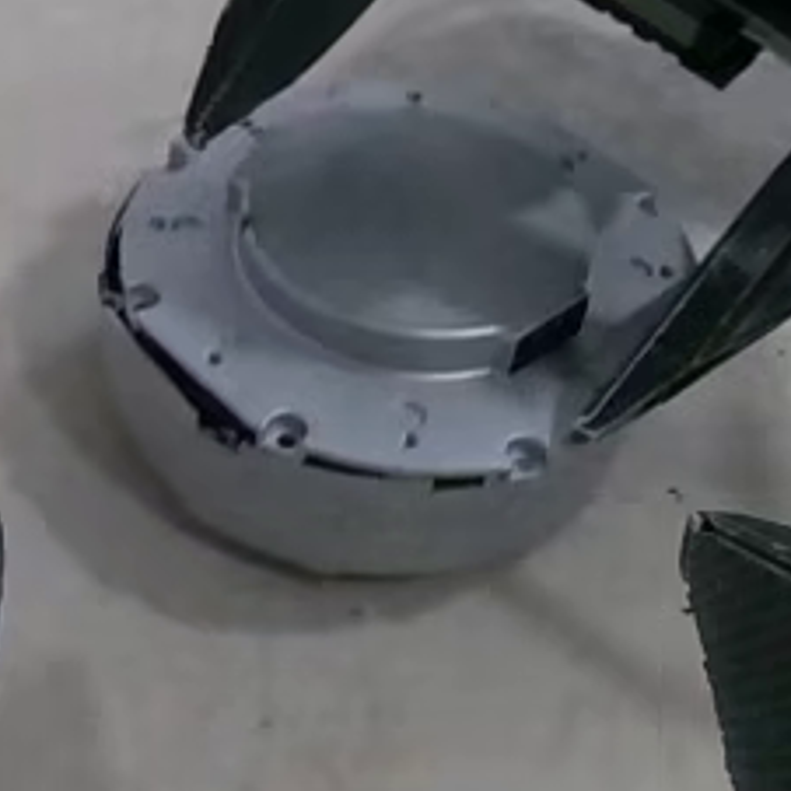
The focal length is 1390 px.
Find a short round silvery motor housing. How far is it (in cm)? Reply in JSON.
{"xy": [372, 295], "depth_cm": 20.2}
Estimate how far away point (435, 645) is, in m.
0.201
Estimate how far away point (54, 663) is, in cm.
19.8
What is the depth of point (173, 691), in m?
0.195
